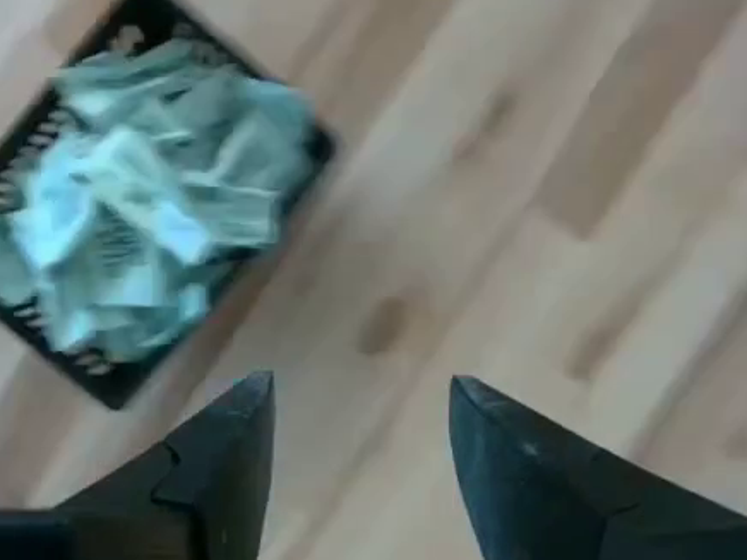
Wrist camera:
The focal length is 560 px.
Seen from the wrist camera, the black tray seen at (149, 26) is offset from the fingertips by 3 inches to the left.
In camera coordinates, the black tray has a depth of 9 inches.
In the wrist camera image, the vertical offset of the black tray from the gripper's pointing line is 3 inches up.
